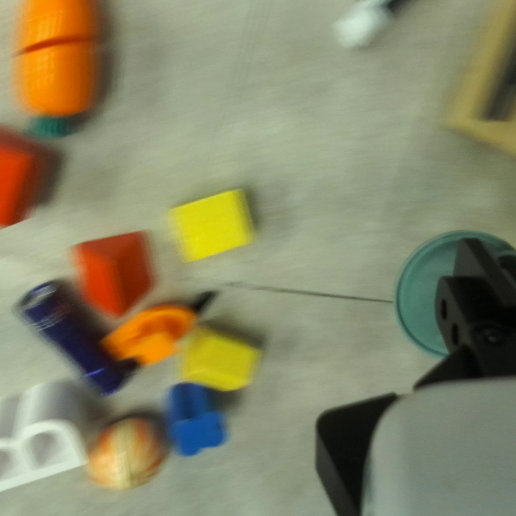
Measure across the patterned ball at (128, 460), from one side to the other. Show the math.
True size ≈ 4.8 cm
Edges: (114, 422), (138, 486)
Size in the image = √((138 − 114)² + (486 − 422)²) = 68 px
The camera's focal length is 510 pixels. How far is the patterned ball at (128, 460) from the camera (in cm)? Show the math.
Distance from the camera = focal length × true size ÷ size in the image = 510 × 4.8 ÷ 68 = 36.0 cm
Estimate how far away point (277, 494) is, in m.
0.49
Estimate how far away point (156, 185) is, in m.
0.32
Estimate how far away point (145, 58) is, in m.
0.28
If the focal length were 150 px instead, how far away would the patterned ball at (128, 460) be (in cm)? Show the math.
Distance from the camera = focal length × true size ÷ size in the image = 150 × 4.8 ÷ 68 = 10.6 cm
